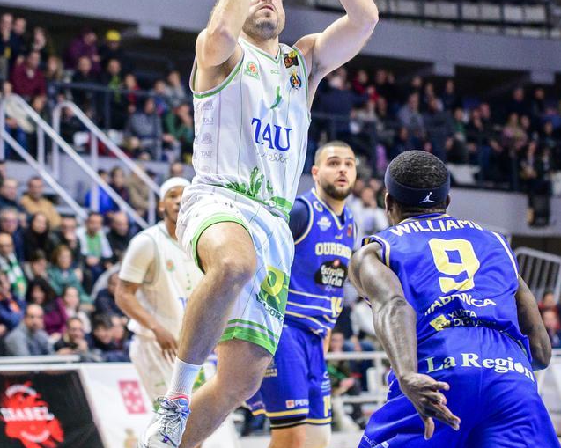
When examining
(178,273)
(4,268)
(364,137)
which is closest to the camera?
(178,273)

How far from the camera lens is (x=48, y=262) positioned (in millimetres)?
15727

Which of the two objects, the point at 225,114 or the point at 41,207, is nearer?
the point at 225,114

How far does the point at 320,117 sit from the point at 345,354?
6.70 metres

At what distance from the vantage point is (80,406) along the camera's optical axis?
13.3 m

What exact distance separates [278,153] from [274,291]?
1.90 ft

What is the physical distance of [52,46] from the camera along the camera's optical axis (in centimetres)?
2540

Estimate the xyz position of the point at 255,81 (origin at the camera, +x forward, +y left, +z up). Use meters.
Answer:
(5.68, 0.10, 0.58)

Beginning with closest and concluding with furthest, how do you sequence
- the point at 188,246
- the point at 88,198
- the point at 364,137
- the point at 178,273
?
1. the point at 188,246
2. the point at 178,273
3. the point at 88,198
4. the point at 364,137

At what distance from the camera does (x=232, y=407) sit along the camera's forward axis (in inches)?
215

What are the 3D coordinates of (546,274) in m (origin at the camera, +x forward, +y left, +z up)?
(23.89, -4.62, -0.87)

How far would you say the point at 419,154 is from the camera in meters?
4.68

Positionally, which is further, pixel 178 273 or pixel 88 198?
pixel 88 198

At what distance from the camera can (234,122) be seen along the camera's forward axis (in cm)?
562

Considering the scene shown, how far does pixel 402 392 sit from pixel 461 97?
25.6m

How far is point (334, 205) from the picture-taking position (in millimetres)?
7444

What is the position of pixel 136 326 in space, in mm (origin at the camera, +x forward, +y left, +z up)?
(8618, 895, -639)

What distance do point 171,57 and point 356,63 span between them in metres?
4.04

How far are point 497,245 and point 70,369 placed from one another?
930 cm

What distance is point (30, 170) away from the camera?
18343 millimetres

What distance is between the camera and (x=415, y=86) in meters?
26.3

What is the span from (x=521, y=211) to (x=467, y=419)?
72.2 ft

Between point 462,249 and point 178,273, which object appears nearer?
point 462,249
